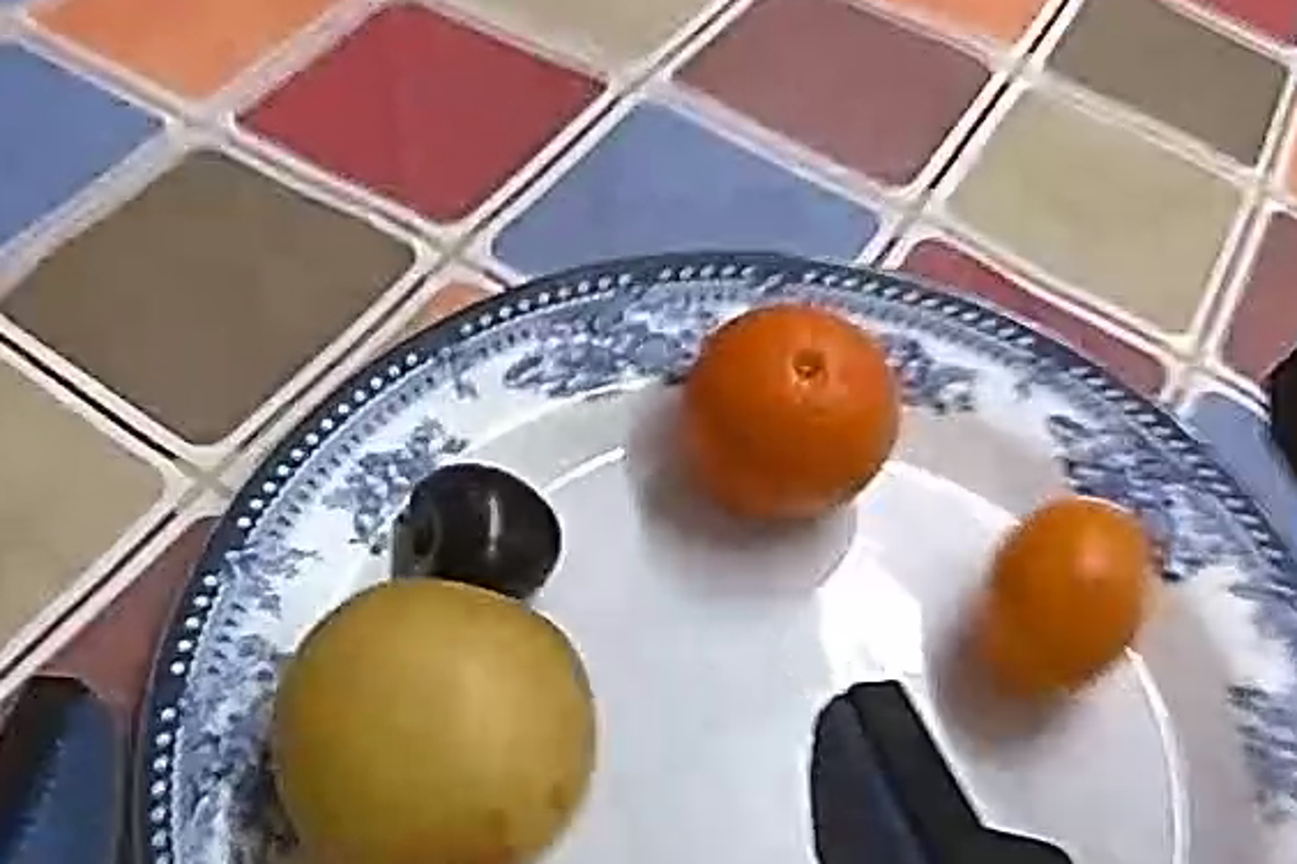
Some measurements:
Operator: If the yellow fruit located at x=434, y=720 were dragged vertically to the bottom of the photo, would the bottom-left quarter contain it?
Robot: Yes.
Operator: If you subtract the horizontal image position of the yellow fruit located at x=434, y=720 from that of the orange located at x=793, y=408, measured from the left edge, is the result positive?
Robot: Yes.
